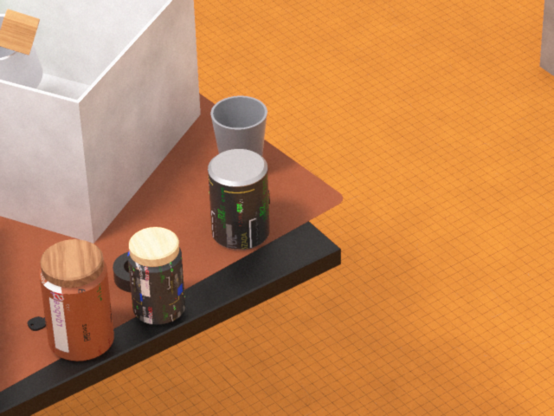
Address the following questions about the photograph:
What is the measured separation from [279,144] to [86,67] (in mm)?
947

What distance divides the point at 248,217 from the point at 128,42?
1.225 feet

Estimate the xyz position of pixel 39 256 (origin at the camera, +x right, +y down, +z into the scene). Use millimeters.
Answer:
(-299, 62, 2472)

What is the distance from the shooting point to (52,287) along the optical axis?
88.75 inches

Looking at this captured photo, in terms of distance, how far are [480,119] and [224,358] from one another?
0.792 m

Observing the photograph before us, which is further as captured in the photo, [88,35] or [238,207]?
[88,35]

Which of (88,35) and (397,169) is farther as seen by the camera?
(397,169)

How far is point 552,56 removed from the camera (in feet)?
12.333

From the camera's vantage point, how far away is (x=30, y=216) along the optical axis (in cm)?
251.2

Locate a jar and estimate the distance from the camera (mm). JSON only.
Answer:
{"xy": [76, 300], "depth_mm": 2255}

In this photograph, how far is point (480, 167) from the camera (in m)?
3.571

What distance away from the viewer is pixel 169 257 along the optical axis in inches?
90.82

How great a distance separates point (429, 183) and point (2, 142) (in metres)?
1.251

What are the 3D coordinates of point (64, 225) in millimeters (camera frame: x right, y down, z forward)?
(-270, 23, 2494)

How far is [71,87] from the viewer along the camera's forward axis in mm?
2750

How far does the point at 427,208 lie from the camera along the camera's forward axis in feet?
11.429

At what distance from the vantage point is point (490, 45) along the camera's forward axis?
12.707ft

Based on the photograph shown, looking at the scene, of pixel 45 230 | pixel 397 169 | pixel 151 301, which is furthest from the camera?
pixel 397 169

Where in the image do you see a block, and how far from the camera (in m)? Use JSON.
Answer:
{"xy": [18, 31], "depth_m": 2.524}
